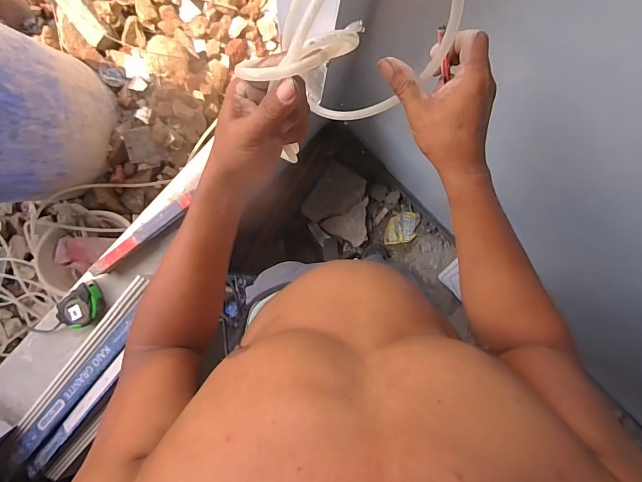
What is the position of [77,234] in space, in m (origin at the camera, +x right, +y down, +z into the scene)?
(-0.733, -0.018, 1.111)

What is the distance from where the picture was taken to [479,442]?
21.3 cm

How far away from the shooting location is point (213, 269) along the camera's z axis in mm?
401

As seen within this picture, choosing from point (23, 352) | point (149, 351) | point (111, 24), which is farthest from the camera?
point (111, 24)

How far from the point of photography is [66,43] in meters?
1.216

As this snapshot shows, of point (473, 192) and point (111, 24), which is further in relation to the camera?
point (111, 24)

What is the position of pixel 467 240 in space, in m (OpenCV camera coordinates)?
(0.150, -0.001, 0.378)

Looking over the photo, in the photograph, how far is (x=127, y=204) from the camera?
4.110 ft

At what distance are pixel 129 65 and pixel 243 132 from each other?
1.168 m

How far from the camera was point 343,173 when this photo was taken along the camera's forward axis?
4.233 feet

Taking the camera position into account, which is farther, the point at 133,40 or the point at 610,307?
the point at 133,40

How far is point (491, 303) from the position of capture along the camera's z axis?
0.381 m

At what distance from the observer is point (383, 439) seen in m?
0.214

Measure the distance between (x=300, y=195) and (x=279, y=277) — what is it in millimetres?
677

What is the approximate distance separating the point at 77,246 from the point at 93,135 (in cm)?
33.9

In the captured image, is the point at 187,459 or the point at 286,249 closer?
the point at 187,459

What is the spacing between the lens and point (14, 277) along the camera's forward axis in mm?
1277

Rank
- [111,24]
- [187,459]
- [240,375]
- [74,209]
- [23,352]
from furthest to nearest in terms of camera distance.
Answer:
[111,24]
[74,209]
[23,352]
[240,375]
[187,459]

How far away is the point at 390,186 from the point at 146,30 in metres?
0.980

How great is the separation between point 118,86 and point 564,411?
1.435 meters

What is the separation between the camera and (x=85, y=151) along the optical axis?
1.079 m

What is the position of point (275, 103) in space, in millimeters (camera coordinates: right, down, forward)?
(-37, -112, 301)

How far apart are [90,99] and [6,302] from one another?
79.0 centimetres
